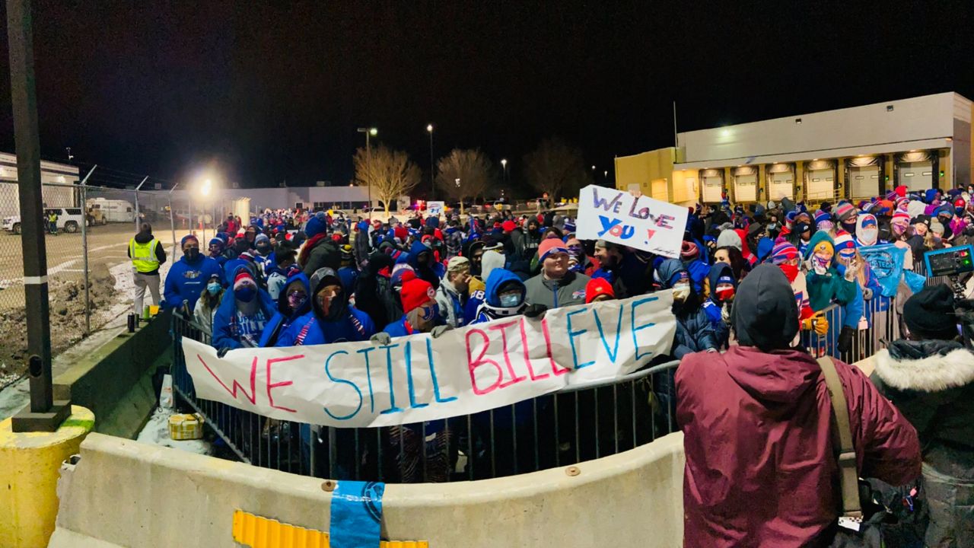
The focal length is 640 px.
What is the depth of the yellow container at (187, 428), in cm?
645.7
